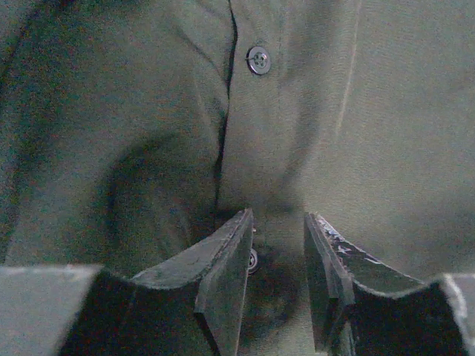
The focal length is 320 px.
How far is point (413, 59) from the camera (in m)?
0.17
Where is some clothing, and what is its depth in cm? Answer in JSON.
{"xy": [408, 129], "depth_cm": 17.0}
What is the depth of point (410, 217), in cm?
17.0
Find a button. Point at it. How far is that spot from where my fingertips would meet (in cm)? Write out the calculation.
Where the fingertips would meet: at (275, 221), depth ~ 14.9 cm
Button: at (259, 63), depth ~ 14.2 cm
Forward = object depth - fingertip depth = 14.2 - 14.9 = -0.7 cm
Right of the fingertips ~ -0.7 cm
Down from the fingertips ~ -7.1 cm
Straight-line distance = sqrt(forward**2 + right**2 + down**2) = sqrt((-0.7)**2 + (-0.7)**2 + (-7.1)**2) = 7.2 cm
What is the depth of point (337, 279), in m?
0.07
